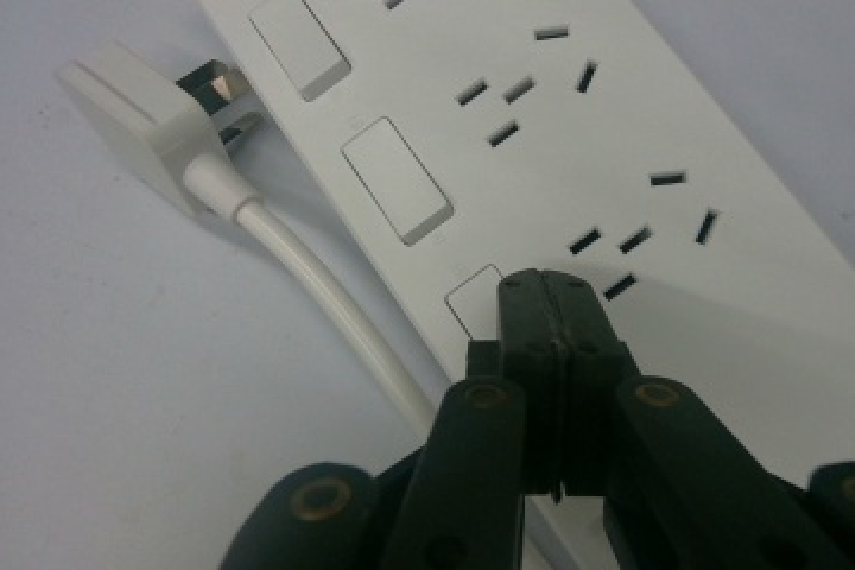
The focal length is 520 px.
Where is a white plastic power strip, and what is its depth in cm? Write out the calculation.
Position in the image: (516, 141)
Edges: (435, 354), (725, 116)
Apparent span = √((725 - 435)² + (354 - 116)²) = 375 px
Real span ≈ 8.4 cm
Distance from the camera = focal length × real span / apparent span = 520 × 8.4 / 375 = 11.6 cm
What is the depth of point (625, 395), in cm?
6.9
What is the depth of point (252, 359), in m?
0.145
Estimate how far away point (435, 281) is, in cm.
11.8
